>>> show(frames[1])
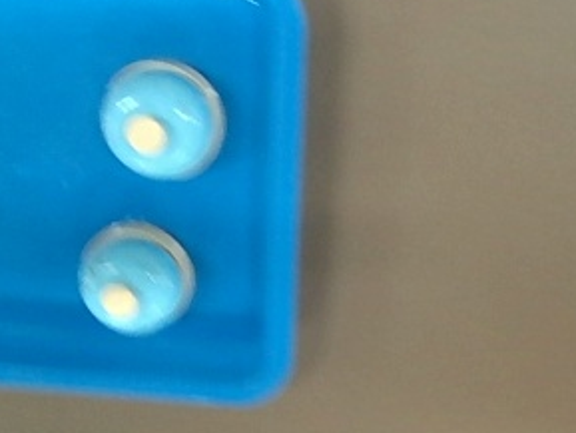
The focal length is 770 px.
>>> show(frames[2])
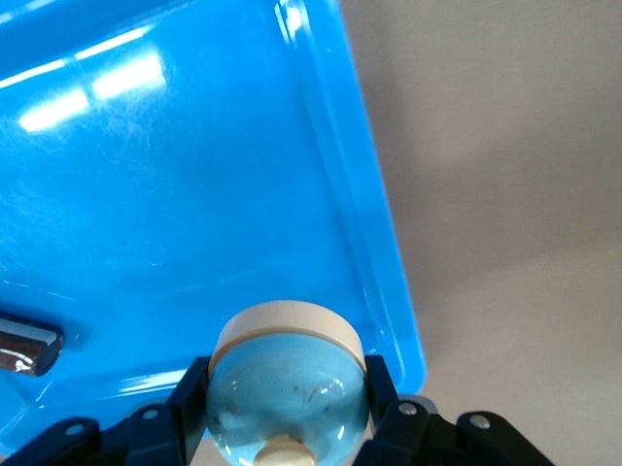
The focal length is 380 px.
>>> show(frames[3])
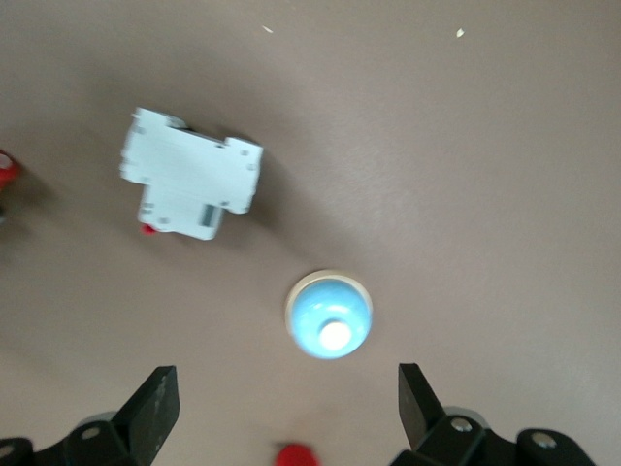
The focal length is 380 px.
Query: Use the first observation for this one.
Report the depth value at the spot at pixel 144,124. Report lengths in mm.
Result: 416 millimetres
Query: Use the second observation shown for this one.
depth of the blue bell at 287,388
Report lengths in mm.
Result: 114 millimetres
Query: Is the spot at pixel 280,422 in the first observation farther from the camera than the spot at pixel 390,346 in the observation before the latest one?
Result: yes
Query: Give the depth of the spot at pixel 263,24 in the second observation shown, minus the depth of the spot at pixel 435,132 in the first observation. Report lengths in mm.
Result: -280 millimetres
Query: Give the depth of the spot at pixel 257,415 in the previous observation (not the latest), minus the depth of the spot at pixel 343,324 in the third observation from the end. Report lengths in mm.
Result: -375 millimetres
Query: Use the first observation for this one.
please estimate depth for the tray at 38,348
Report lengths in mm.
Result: 514 millimetres
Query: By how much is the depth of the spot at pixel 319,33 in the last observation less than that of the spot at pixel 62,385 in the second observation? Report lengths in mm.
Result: 46 millimetres
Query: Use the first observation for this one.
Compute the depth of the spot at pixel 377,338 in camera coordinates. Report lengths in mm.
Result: 487 millimetres
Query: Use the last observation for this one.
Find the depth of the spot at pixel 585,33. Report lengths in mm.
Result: 251 millimetres
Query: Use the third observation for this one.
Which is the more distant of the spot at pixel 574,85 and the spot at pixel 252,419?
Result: the spot at pixel 252,419
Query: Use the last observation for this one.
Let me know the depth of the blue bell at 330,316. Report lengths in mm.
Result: 254 millimetres
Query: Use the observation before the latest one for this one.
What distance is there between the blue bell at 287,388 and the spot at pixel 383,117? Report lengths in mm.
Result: 127 millimetres
